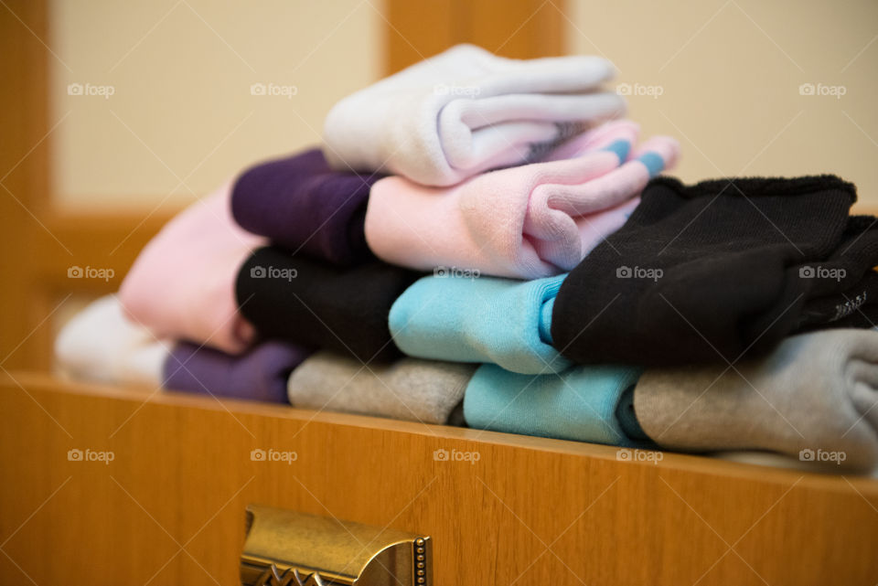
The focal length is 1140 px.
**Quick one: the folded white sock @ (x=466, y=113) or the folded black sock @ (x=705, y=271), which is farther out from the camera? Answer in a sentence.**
Measured from the camera, the farther of the folded black sock @ (x=705, y=271) and the folded white sock @ (x=466, y=113) is the folded white sock.

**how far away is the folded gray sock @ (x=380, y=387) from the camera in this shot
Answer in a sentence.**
The range from the camera to the folded gray sock @ (x=380, y=387) is 53.9 cm.

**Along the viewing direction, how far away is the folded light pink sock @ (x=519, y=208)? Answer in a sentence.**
Measured from the camera, the folded light pink sock @ (x=519, y=208) is 47.8 cm away.

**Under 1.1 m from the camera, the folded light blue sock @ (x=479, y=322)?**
yes

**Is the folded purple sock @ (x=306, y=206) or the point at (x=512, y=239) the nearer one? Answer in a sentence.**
Of the two, the folded purple sock @ (x=306, y=206) and the point at (x=512, y=239), the one nearest the camera is the point at (x=512, y=239).

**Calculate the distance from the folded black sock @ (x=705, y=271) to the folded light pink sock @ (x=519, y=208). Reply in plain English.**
Straight-line distance, the folded black sock @ (x=705, y=271) to the folded light pink sock @ (x=519, y=208): 8.9 cm.

